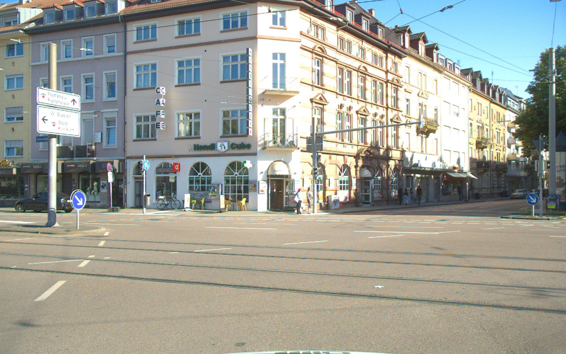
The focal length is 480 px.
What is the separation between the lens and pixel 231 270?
8.55 m

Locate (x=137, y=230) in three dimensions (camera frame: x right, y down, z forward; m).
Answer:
(-5.25, 1.87, 16.61)

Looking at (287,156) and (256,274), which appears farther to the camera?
(287,156)

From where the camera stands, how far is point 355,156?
41.3 metres

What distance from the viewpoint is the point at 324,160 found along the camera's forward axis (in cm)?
3704

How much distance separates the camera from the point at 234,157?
3429 cm

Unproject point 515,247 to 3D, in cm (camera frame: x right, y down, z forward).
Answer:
(541, 166, 1132)

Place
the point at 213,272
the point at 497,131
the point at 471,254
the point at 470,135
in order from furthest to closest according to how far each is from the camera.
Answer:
the point at 497,131 → the point at 470,135 → the point at 471,254 → the point at 213,272

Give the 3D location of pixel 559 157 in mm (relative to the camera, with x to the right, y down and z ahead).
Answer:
(19246, -1153, 33665)

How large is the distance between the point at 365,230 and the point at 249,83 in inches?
763

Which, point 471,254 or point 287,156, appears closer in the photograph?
point 471,254

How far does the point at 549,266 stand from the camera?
8.70 m

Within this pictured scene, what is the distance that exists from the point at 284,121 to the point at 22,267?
85.3 ft

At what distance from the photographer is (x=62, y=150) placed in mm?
39303

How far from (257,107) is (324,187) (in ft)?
27.4

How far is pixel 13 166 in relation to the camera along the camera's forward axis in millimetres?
41706

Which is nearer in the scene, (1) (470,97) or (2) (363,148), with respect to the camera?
(2) (363,148)

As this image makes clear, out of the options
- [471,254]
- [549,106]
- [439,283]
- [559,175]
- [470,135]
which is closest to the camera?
[439,283]

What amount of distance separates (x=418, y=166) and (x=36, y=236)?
42.3 m

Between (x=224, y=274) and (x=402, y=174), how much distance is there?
140 ft

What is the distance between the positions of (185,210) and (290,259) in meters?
24.4

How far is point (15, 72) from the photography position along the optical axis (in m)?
41.8

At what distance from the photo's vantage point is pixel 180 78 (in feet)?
120
